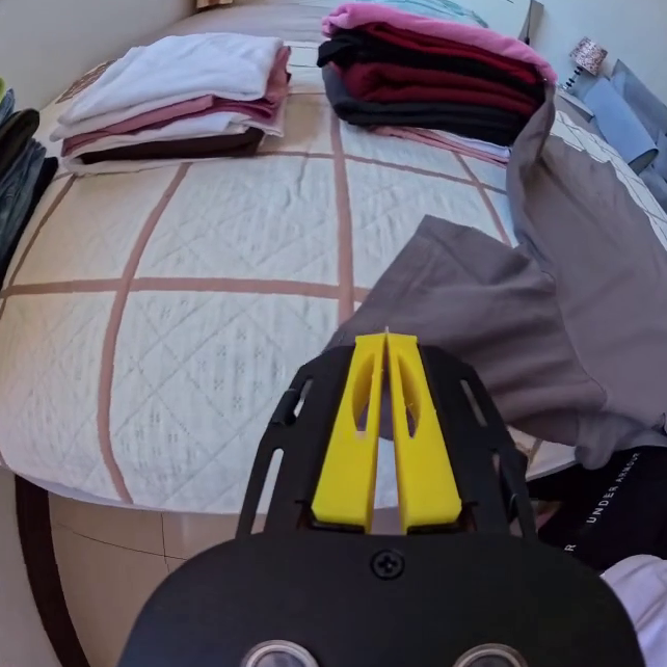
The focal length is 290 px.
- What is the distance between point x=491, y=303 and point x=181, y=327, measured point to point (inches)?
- approx. 10.7 in
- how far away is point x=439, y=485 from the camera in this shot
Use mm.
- approx. 63 mm
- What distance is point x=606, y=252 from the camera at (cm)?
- approx. 33.9 cm
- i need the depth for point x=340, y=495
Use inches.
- approx. 2.5 in
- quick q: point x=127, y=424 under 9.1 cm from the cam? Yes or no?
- no
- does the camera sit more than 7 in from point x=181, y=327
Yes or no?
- yes
